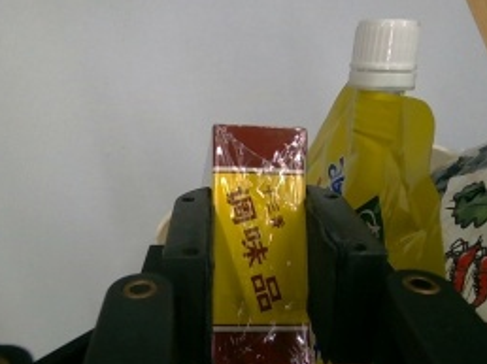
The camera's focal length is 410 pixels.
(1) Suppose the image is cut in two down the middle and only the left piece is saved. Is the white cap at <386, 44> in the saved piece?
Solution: no
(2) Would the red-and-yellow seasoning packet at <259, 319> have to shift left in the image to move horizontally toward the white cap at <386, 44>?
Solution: no
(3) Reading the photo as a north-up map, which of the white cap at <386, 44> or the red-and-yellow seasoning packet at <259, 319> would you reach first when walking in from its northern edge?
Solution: the white cap
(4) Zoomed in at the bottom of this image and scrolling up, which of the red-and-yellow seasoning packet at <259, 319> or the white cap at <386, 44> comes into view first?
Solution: the red-and-yellow seasoning packet
